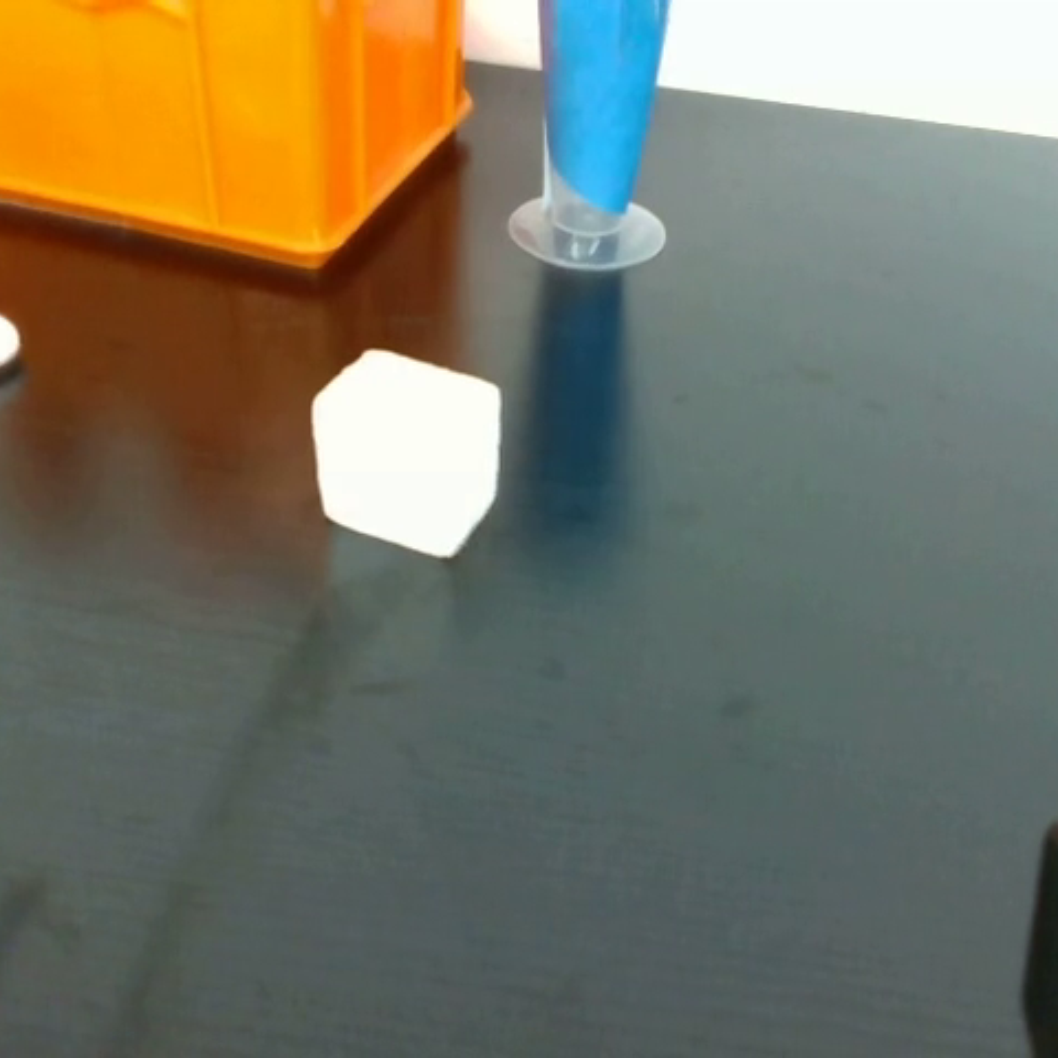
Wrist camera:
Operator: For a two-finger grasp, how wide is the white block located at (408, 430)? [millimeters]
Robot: 47 millimeters
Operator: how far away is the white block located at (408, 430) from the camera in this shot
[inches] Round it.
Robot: 12 inches
